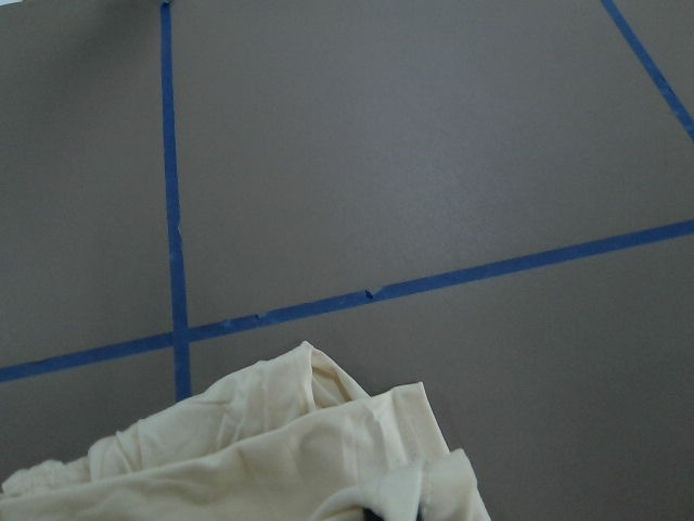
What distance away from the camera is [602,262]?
0.33 meters

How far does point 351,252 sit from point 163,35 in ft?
0.98

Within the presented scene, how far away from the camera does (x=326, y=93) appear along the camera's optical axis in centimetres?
42.3

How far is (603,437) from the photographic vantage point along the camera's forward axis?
0.932 ft

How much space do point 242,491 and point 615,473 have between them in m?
0.21

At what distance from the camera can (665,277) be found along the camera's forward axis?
0.33 m

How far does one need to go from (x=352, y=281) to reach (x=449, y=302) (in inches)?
2.58

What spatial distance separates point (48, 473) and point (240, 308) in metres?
0.14

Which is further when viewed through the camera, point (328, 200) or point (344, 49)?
point (344, 49)

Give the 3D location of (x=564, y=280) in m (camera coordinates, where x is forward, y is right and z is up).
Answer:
(0.329, 0.142, -0.014)

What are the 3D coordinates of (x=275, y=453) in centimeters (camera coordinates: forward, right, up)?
(28.5, -4.1, -11.0)

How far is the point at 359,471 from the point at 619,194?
260mm

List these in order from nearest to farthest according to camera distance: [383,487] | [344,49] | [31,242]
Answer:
[383,487] < [31,242] < [344,49]

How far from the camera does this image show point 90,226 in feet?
1.24

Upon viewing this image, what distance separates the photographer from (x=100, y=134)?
42.3cm

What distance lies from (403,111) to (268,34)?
15.8cm

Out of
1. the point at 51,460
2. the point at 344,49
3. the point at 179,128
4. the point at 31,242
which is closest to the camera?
the point at 51,460

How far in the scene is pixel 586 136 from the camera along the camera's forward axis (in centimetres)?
38.2

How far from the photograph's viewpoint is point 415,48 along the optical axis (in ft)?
1.44

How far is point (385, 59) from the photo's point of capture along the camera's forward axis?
0.44 m

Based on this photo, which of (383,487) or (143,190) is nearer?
(383,487)

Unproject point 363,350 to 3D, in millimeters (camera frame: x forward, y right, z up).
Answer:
(318, 10, -58)

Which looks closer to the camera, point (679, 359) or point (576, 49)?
point (679, 359)
